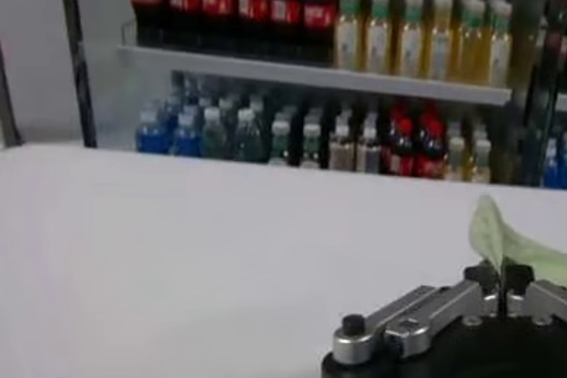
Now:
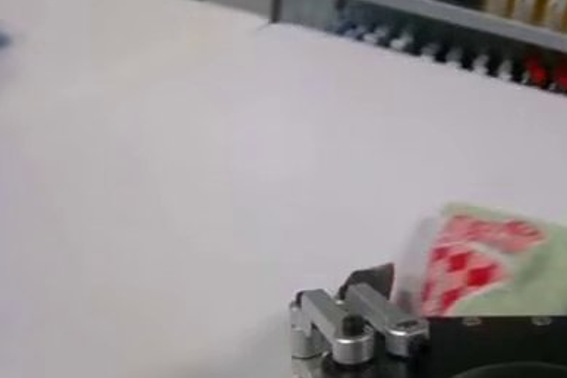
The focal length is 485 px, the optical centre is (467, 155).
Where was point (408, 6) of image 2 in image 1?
[251, 73]
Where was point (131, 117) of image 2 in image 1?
out of view
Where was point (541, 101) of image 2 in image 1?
[374, 190]
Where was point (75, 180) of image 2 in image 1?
out of view
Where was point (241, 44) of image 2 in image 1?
out of view
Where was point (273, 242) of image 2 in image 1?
out of view
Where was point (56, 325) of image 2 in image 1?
out of view
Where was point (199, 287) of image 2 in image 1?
out of view
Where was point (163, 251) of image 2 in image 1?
out of view
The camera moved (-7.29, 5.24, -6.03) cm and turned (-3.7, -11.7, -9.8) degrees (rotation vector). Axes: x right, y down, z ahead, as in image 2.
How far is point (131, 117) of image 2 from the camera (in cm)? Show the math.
In image 1: out of view, so can't triangulate
Depth ≈ 32.8 cm
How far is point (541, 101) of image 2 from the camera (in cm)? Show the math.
In image 1: (374, 190)
Lens distortion: small
With the camera's turn undone = (374, 190) rotated by (3.7, 11.7, 9.8) degrees = (472, 151)
Disparity in x = 472 − 541 = -69 px
Pixels from centre = 472 − 467 = 5 px
Depth = (focal length × move right − pixels from centre × move ahead) / disparity = (485 × (-7.29) − 5 × (-6.03)) / (-69) = (-3535.65 − (-30.15)) / (-69) = -3505.5 / (-69) = 50.8 cm
